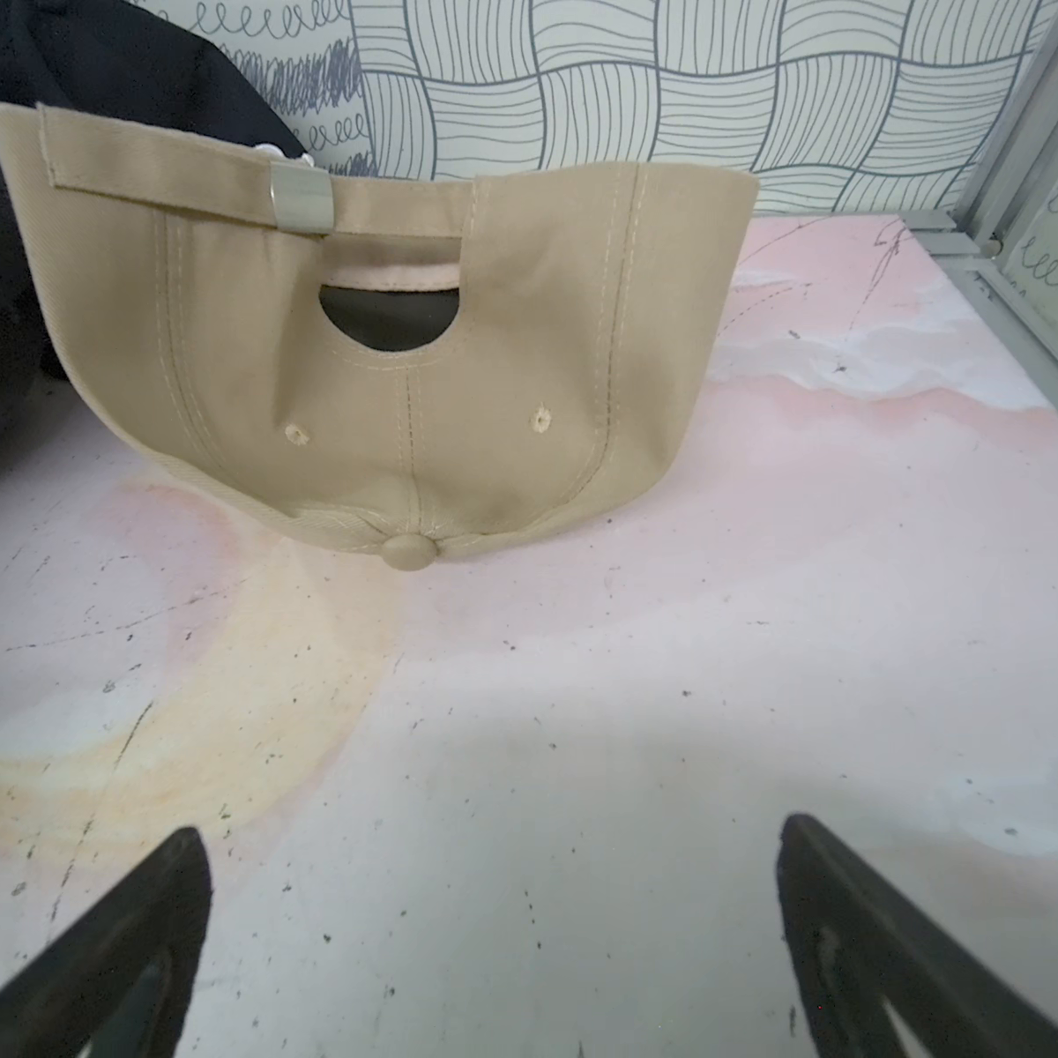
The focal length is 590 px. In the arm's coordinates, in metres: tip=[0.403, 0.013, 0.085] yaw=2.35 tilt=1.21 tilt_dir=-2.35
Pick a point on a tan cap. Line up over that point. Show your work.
Tan cap: at (378, 367)
Spot straight below the gripper: (495, 943)
Error right in the picture ≈ -0.046 m
Error up in the picture ≈ 0.176 m
Picture right, in the arm's axes = (cos(yaw), sin(yaw)) = (cos(2.35), sin(2.35)) = (-0.703, 0.711)
Picture up, in the arm's axes = (-sin(yaw), cos(yaw)) = (-0.711, -0.703)
Move = error right × picture right + error up × picture up = -0.046 × (-0.703, 0.711) + 0.176 × (-0.711, -0.703) = (-0.093, -0.156) m
New position = tip + move = (0.403, 0.013) + (-0.093, -0.156) = (0.310, -0.143) m
Distance to move = √((-0.093)² + (-0.156)²) = 0.182 m
Lined up to begin with (within 0.02 m)? 0.182 ≥ 0.02, so no
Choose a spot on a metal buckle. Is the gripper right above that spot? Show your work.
Metal buckle: at (301, 201)
Spot straight below the gripper: (495, 943)
Error right in the picture ≈ -0.062 m
Error up in the picture ≈ 0.178 m
Picture right, in the arm's axes = (cos(yaw), sin(yaw)) = (cos(2.35), sin(2.35)) = (-0.703, 0.711)
Picture up, in the arm's axes = (-sin(yaw), cos(yaw)) = (-0.711, -0.703)
Move = error right × picture right + error up × picture up = -0.062 × (-0.703, 0.711) + 0.178 × (-0.711, -0.703) = (-0.083, -0.169) m
New position = tip + move = (0.403, 0.013) + (-0.083, -0.169) = (0.320, -0.156) m
Distance to move = √((-0.083)² + (-0.169)²) = 0.188 m
Lined up (within 0.02 m)? 0.188 ≥ 0.02, so no
